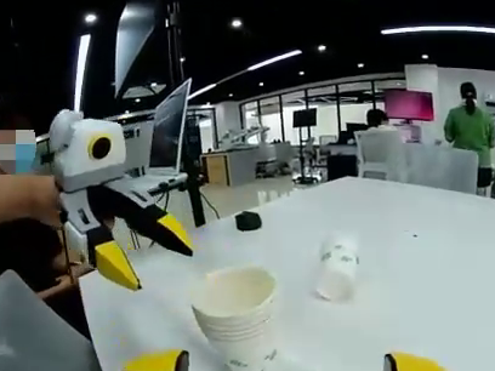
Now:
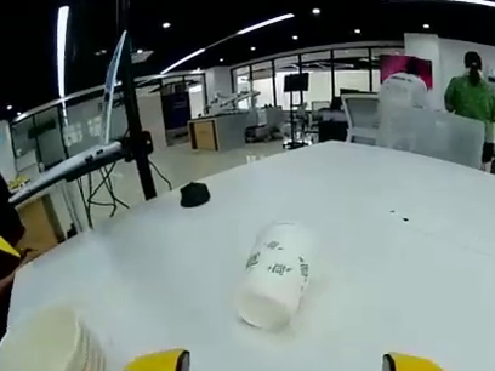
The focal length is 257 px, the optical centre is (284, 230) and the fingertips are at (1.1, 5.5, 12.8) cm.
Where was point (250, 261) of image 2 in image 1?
[324, 256]
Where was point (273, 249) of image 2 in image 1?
[339, 248]
